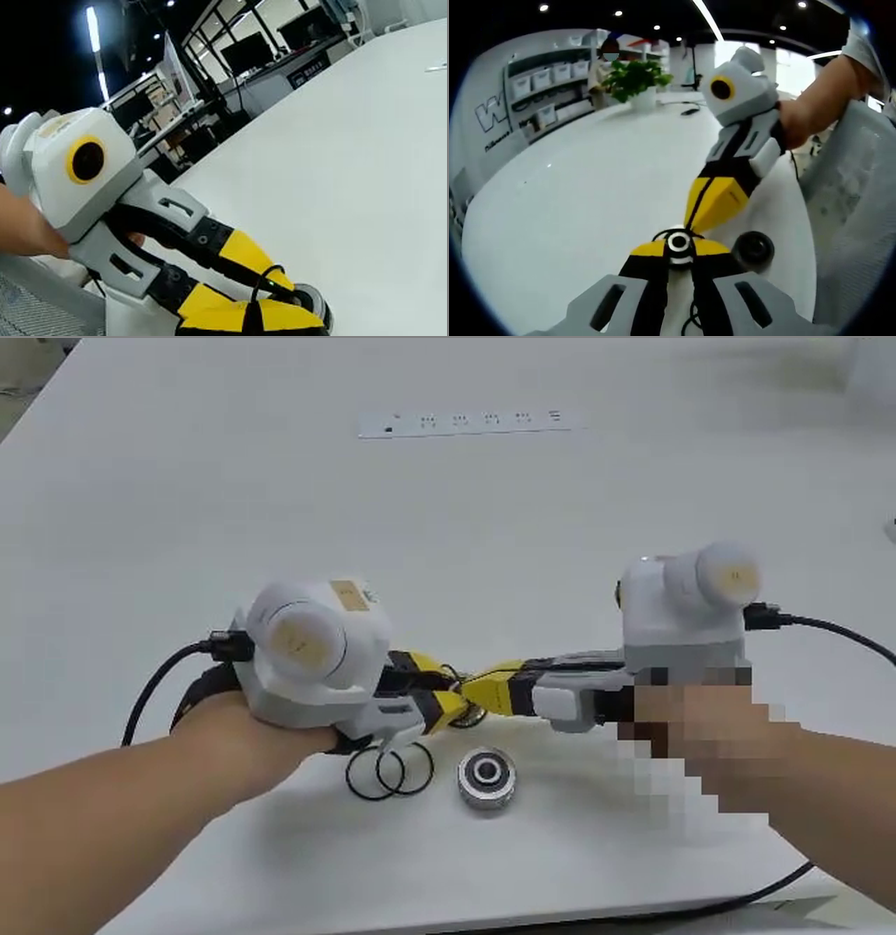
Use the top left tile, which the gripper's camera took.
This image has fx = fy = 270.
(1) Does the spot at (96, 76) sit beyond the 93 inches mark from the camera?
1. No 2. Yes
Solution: 2
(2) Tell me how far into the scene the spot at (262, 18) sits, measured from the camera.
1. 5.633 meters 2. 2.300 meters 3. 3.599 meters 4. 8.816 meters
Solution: 3
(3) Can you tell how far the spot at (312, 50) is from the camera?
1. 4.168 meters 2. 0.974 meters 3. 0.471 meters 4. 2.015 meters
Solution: 4
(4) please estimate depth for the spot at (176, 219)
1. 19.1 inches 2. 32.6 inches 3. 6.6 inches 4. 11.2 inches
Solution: 3
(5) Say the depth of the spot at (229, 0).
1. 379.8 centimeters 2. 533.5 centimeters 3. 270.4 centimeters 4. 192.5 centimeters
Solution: 1
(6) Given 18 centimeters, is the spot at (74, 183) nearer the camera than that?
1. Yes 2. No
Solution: 1
